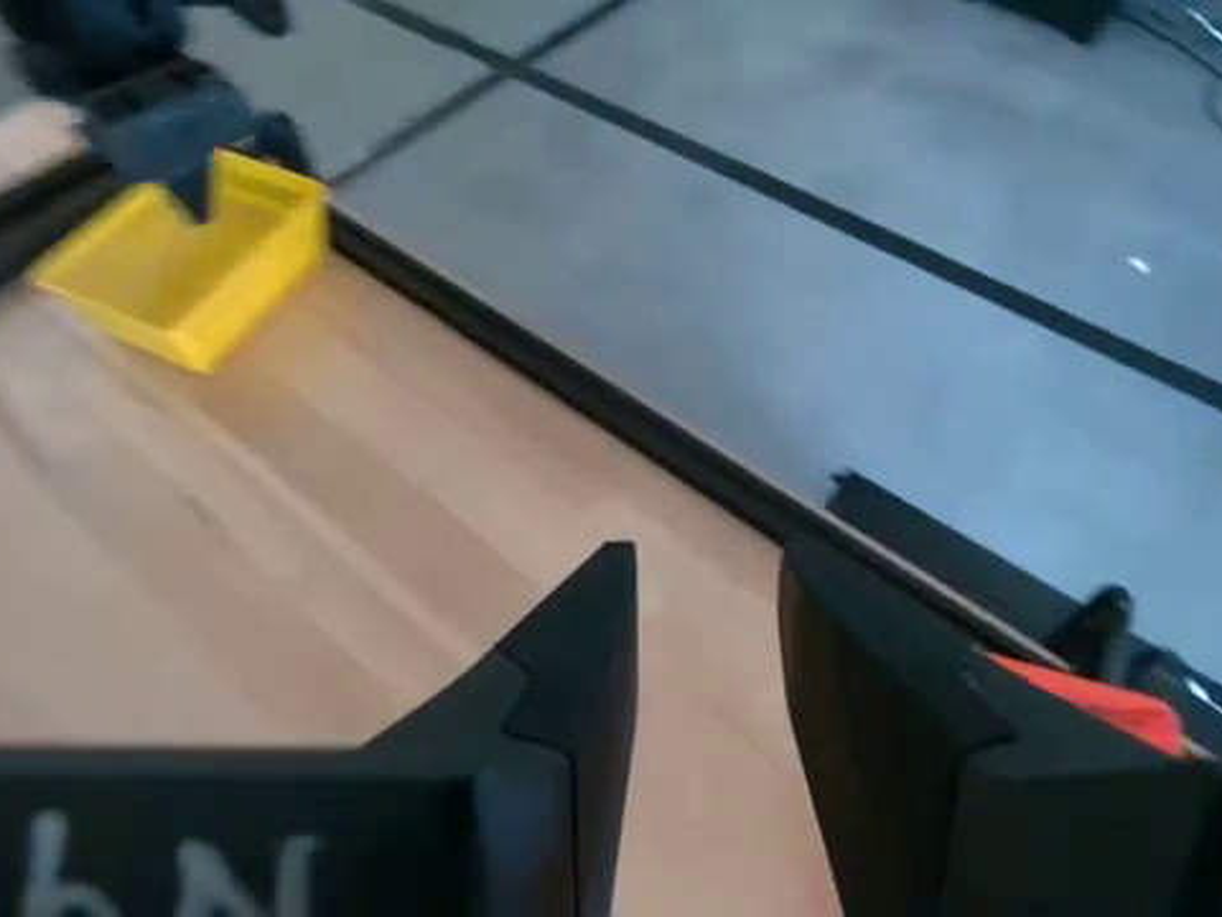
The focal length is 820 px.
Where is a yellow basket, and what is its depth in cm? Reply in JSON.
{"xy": [176, 281], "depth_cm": 57.1}
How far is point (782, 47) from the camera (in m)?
2.266
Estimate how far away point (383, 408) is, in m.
0.515
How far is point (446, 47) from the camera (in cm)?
231.7
